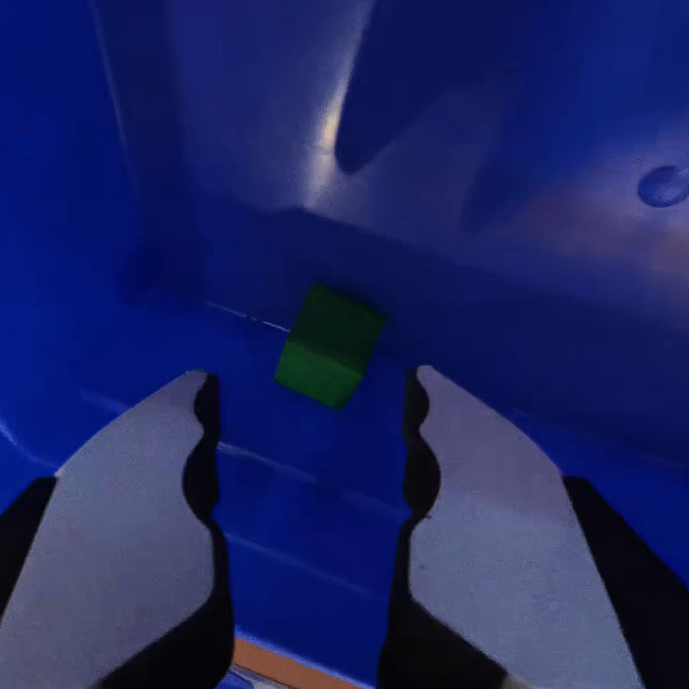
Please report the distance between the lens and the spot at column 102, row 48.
About 141 millimetres.
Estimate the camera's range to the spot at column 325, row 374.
Roughly 171 millimetres from the viewpoint.
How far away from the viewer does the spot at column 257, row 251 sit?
Looks like 178 millimetres.
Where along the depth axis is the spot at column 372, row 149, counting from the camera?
Roughly 139 millimetres.
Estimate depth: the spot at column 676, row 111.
It's 114 millimetres away.
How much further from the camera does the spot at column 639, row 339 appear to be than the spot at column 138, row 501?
I'd say 73 millimetres.
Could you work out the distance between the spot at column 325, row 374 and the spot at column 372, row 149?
Roughly 65 millimetres.
